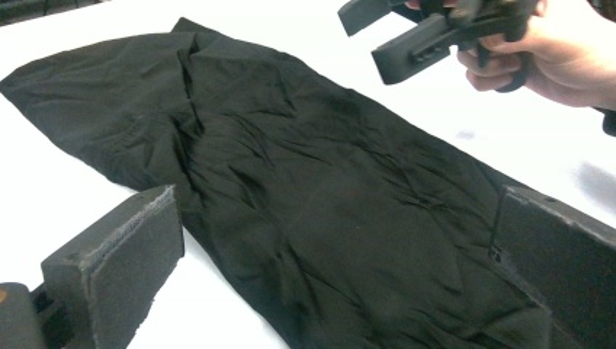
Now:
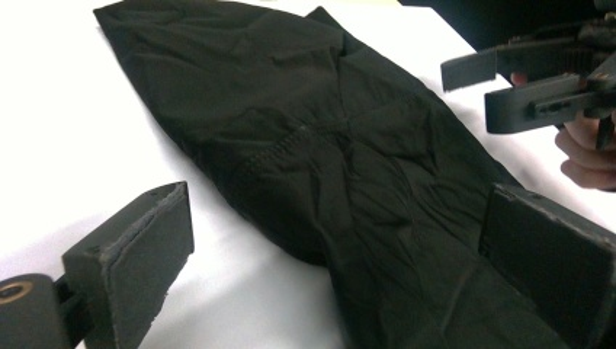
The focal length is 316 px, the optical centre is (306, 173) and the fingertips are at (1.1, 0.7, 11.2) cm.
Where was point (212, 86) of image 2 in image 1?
[93, 109]
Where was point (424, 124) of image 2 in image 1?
[277, 81]
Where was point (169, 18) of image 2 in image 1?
[50, 72]
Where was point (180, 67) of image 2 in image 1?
[66, 104]
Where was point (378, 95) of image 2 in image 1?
[231, 71]
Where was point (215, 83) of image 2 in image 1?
[95, 107]
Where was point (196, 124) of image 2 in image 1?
[79, 138]
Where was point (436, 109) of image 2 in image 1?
[283, 67]
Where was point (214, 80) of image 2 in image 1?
[94, 105]
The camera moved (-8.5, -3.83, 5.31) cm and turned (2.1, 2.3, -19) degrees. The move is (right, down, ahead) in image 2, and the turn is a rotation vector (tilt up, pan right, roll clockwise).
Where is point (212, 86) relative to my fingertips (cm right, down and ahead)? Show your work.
Match in image 1: (93, 109)
Lens distortion: small
Without the rotation = (93, 109) rotated by (-2.1, -2.3, 19) degrees = (108, 50)
Shift in x = 108 − 212 = -104 px
Pixels from centre = 108 − 306 = -198 px
Depth = (focal length × move right − pixels from centre × move ahead) ÷ shift = (316 × (-8.5) − (-198) × 5.31) ÷ (-104) = (-2686 − (-1051.38)) ÷ (-104) = -1634.62 ÷ (-104) = 15.7 cm
Right of the camera = (x − centre x) × depth ÷ focal length = (212 − 306) × 15.7 ÷ 316 = -4.7 cm
Down from the camera = (y − centre y) × depth ÷ focal length = (86 − 173) × 15.7 ÷ 316 = -4.3 cm
From the fingertips = (right, down, depth) − fingertips = (-4.7, -4.3, 15.7) − (1.1, 0.7, 11.2) = (-5.8, -5.0, 4.5) cm
Between the fingers? no
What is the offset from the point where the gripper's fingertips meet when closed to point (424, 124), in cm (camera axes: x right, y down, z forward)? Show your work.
Match in image 1: (277, 81)
Lens distortion: small
Without the rotation = (277, 81) rotated by (-2.1, -2.3, 19) degrees = (294, 87)
Shift in x = 294 − 424 = -130 px
Pixels from centre = 294 − 306 = -12 px
Depth = (focal length × move right − pixels from centre × move ahead) ÷ shift = (316 × (-8.5) − (-12) × 5.31) ÷ (-130) = (-2686 − (-63.72)) ÷ (-130) = -2622.28 ÷ (-130) = 20.2 cm
Right of the camera = (x − centre x) × depth ÷ focal length = (424 − 306) × 20.2 ÷ 316 = 7.5 cm
Down from the camera = (y − centre y) × depth ÷ focal length = (124 − 173) × 20.2 ÷ 316 = -3.1 cm
From the fingertips = (right, down, depth) − fingertips = (7.5, -3.1, 20.2) − (1.1, 0.7, 11.2) = (6.4, -3.8, 9.0) cm
Between the fingers? no
